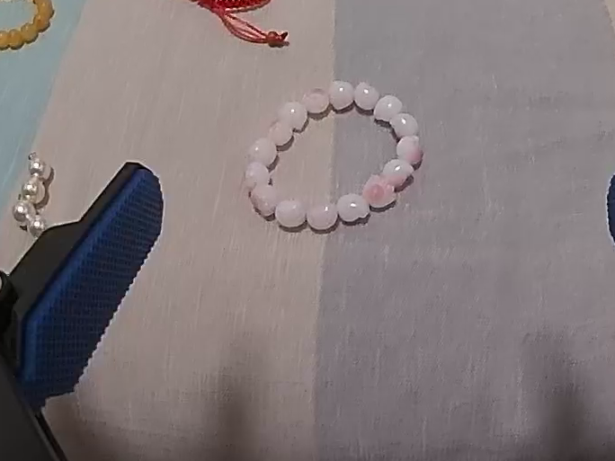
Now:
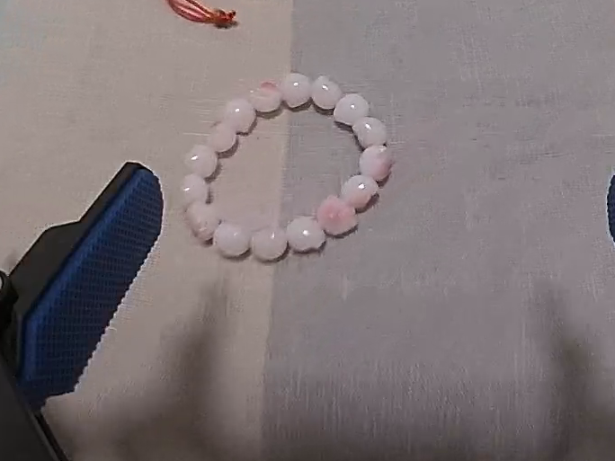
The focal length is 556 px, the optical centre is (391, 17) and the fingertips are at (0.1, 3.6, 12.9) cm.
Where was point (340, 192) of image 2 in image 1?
[381, 173]
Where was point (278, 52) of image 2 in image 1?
[324, 65]
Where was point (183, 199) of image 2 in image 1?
[248, 181]
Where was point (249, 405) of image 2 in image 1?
[303, 358]
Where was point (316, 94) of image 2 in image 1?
[359, 97]
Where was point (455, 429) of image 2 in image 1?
[480, 387]
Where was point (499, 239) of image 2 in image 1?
[515, 217]
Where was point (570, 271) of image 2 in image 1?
[578, 248]
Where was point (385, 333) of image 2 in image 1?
[420, 293]
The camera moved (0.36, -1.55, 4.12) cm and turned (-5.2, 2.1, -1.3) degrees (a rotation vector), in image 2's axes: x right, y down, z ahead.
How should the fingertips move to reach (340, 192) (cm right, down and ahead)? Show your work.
Same point in image 1: (381, 173)
Lens distortion: small
Corrected for the turn = (381, 173) rotated by (5.2, -2.1, 1.3) degrees = (358, 119)
Shift in y = 119 - 192 = -73 px
Pixels from centre = 119 - 17 = 102 px
Depth = (focal length * move down - pixels from centre * move ahead) / shift = (556 * (-1.55) - 102 * 4.12) / (-73) = (-861.8 - 420.24) / (-73) = -1282.04 / (-73) = 17.6 cm
Right of the camera ~ -1.7 cm
Down from the camera ~ 5.7 cm
From the fingertips = (right, down, depth) - fingertips = (-1.7, 5.7, 17.6) - (0.1, 3.6, 12.9) = (-1.8, 2.1, 4.7) cm
Is that point where the fingertips would close? no
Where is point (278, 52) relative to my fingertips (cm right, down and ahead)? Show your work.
Same point in image 1: (324, 65)
Lens distortion: small
Corrected for the turn = (324, 65) rotated by (5.2, -2.1, 1.3) degrees = (303, 13)
Shift in y = 13 - 52 = -39 px
Pixels from centre = 13 - 17 = -4 px
Depth = (focal length * move down - pixels from centre * move ahead) / shift = (556 * (-1.55) - (-4) * 4.12) / (-39) = (-861.8 - (-16.48)) / (-39) = -845.32 / (-39) = 21.7 cm
Right of the camera = (x - centre x) * depth / focal length = (278 - 391) * 21.7 / 556 = -4.4 cm
Down from the camera = (y - centre y) * depth / focal length = (52 - 17) * 21.7 / 556 = 1.4 cm
From the fingertips = (right, down, depth) - fingertips = (-4.4, 1.4, 21.7) - (0.1, 3.6, 12.9) = (-4.5, -2.2, 8.8) cm
Is that point where the fingertips would close? no
